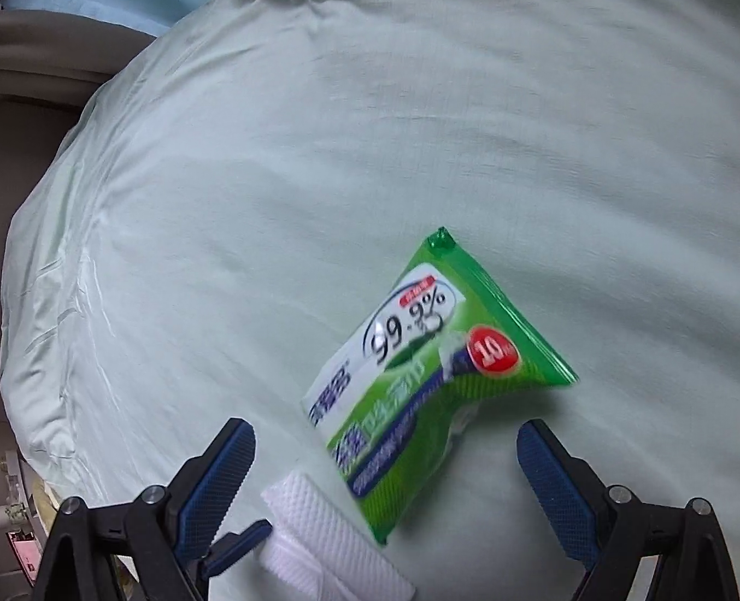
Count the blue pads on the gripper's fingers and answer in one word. Two
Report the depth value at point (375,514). Around 99 millimetres.
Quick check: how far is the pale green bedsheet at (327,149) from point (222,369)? Around 144 millimetres.
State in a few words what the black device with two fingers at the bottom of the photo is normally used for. Grasping and picking up objects
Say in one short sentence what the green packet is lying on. The green packet is lying on a pale sheet.
